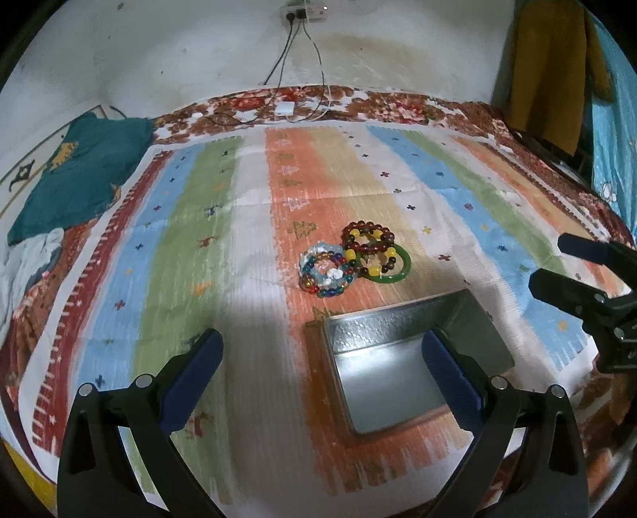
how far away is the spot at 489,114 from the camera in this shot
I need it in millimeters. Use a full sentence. Along the camera's viewing axis, the spot at 489,114 is 867mm out.
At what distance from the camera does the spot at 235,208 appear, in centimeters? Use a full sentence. The distance between the lens and the spot at 235,208 is 38.6cm.
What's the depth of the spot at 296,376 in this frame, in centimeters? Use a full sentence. From where the picture was taken, the spot at 296,376 is about 21.0cm away.
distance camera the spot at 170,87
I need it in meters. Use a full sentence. Seen from the camera, the spot at 170,87 lies at a depth of 0.709m.
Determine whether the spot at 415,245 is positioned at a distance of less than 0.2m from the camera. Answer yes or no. no
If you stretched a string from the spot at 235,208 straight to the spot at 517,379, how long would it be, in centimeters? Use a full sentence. A straight line from the spot at 235,208 to the spot at 517,379 would be 46.8cm long.
